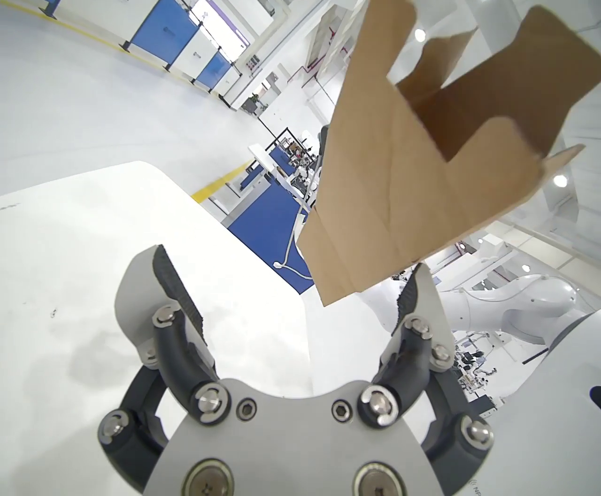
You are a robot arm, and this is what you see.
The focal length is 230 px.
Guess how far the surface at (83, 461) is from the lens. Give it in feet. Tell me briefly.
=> Depth: 0.5 ft.
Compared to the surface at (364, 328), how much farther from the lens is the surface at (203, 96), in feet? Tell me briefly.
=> Around 4.4 ft, I think.
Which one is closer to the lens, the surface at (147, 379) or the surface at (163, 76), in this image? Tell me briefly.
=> It looks like the surface at (147, 379) is nearer.
